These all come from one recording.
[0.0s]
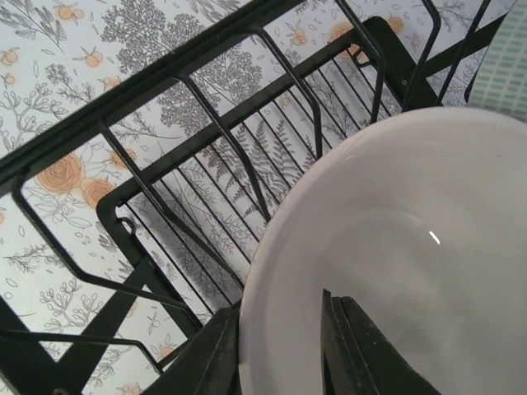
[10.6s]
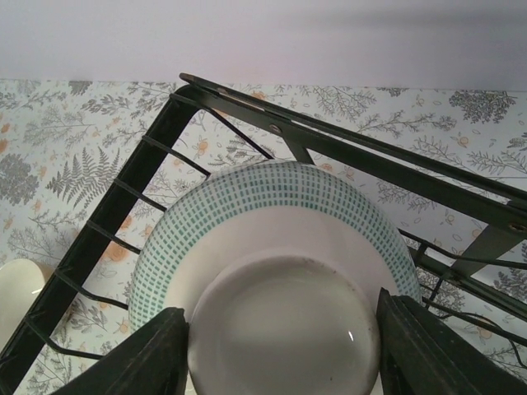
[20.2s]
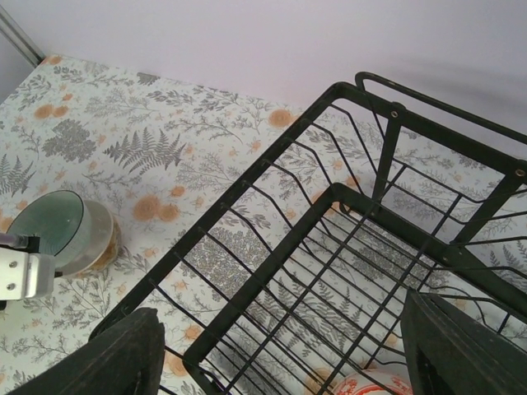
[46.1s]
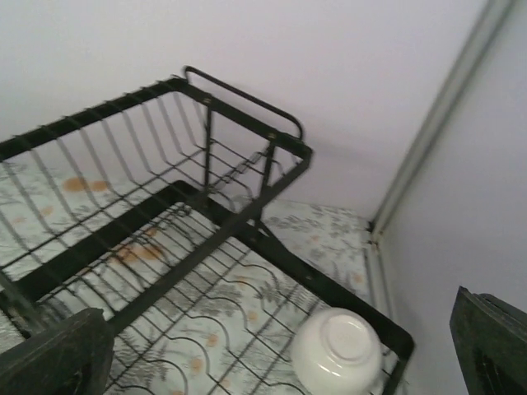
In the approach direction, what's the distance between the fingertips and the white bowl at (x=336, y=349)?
About 215mm.
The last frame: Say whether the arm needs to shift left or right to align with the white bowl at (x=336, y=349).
right
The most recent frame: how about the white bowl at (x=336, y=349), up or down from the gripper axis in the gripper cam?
Down from the camera's view.
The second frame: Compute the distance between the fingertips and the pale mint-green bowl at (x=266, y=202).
It measures 35mm.
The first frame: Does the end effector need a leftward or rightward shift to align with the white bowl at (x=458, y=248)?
Right, I think.
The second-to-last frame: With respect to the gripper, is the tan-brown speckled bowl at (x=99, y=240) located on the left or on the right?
It's left for the tan-brown speckled bowl at (x=99, y=240).
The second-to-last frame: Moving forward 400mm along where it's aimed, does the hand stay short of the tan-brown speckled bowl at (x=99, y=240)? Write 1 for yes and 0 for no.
0
